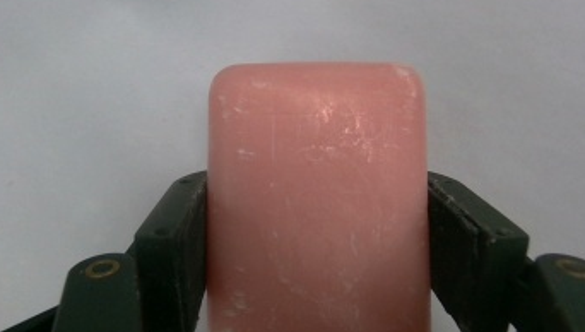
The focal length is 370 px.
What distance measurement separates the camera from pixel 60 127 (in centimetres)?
13.3

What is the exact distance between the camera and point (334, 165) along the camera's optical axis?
3.21 inches

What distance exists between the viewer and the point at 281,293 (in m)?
0.080

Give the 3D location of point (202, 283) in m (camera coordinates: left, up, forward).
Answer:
(0.020, -0.026, 0.082)

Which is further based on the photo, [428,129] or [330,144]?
[428,129]

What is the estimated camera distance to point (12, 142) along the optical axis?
0.435 feet

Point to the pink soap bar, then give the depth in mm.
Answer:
[315,219], 81 mm

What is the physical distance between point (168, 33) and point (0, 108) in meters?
0.068

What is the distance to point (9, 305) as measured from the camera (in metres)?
0.124

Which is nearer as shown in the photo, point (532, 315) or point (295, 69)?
point (532, 315)

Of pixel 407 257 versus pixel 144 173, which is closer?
pixel 407 257

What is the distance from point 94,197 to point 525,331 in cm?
13.0

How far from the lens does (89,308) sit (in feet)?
0.177

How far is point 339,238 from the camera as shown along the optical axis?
8.0 centimetres

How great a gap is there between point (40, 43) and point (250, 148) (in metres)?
0.110

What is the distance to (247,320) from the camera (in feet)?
0.261

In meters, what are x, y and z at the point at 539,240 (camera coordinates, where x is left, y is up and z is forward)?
(-0.084, -0.025, 0.127)
